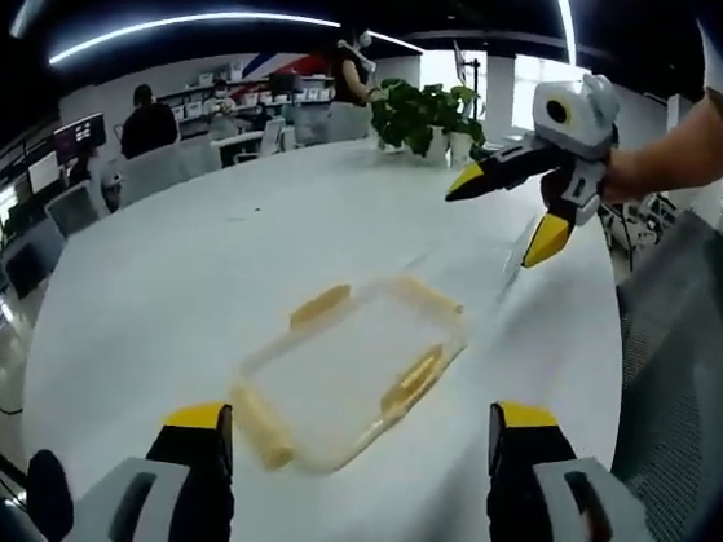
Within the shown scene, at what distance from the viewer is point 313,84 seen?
4203 mm

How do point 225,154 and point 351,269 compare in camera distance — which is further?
point 225,154

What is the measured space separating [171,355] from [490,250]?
0.396m

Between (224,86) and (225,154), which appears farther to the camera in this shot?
(224,86)

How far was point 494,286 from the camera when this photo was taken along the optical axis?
0.278 meters

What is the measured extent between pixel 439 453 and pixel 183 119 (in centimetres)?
586.4

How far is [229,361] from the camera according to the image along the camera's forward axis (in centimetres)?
20.1

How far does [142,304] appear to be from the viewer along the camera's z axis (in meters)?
0.261

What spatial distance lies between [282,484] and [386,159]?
898 mm

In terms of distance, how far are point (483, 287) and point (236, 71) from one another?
19.843 ft

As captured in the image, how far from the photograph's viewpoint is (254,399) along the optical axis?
173 mm

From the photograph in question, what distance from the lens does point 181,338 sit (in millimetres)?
220

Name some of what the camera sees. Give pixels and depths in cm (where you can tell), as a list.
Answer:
- clear food container [355, 377]
- white bench [161, 289]: 28.6 cm

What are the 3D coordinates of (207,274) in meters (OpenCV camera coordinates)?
(-0.196, 0.004, 0.311)

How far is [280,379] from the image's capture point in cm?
18.8

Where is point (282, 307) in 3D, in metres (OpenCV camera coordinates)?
(-0.077, 0.035, 0.258)

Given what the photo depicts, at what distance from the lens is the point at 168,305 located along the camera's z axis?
260 millimetres
